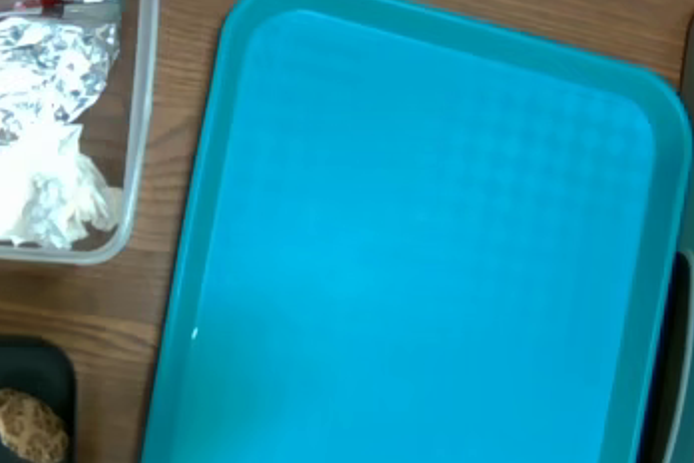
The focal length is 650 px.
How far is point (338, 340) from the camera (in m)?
0.386
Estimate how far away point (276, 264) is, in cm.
37.8
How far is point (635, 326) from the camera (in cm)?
41.7
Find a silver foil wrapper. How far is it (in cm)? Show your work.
Position in the image: (10, 66)
Edge pixels: (3, 13), (25, 129)
Size in the image = √((25 - 3)² + (129 - 13)²) = 118 px
True size ≈ 5.2 cm
Distance from the camera = focal length · true size / size in the image = 650 · 5.2 / 118 = 28.6 cm
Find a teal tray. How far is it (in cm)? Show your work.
Position in the image: (437, 202)
Edge pixels: (169, 316), (644, 402)
Size in the image = √((644 - 169)² + (402 - 316)²) = 483 px
True size ≈ 30.2 cm
Distance from the camera = focal length · true size / size in the image = 650 · 30.2 / 483 = 40.6 cm
